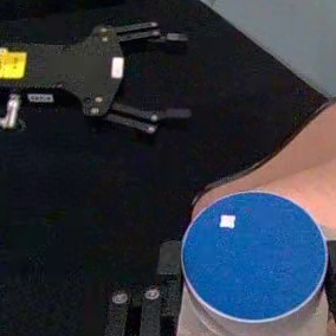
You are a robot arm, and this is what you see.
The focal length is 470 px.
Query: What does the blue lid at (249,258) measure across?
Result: 46mm
